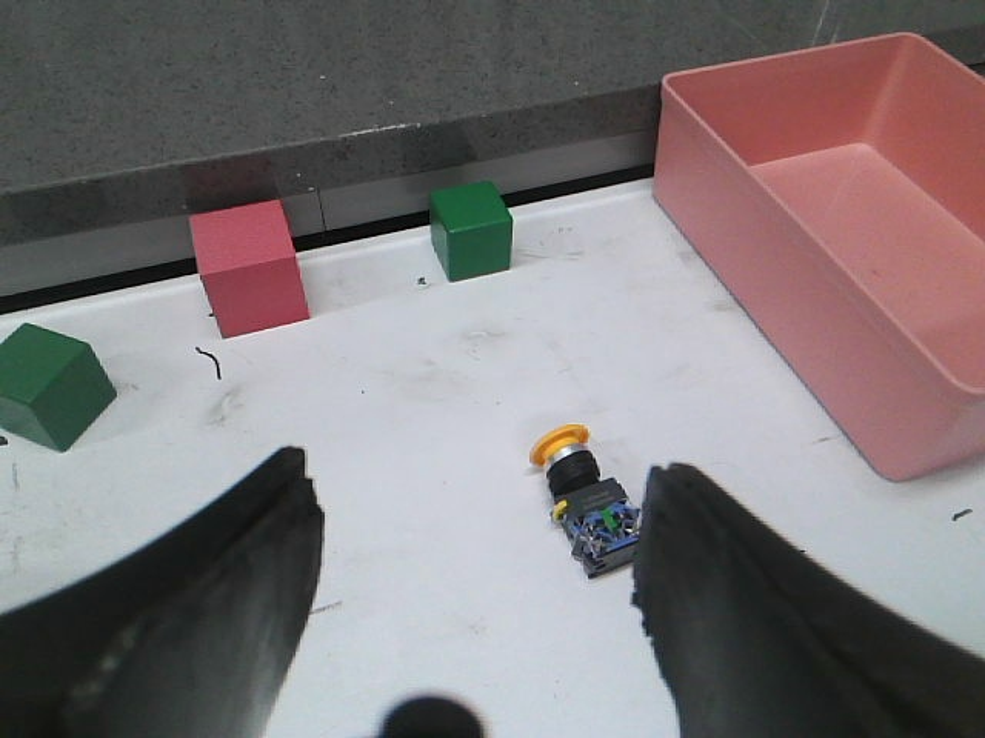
Let me know the depth of the pink block at (243, 249). No need to be exact. Reply in plain English.
Answer: I'd estimate 48 cm.
What is the true length of the pink block at (243, 249), not its size in pixels? No need to be exact. Reply in plain English.
Answer: Looks like 8 cm.
Let's figure out how wide the pink block at (243, 249) is. No need to be exact. Reply in plain English.
Answer: Roughly 6 cm.
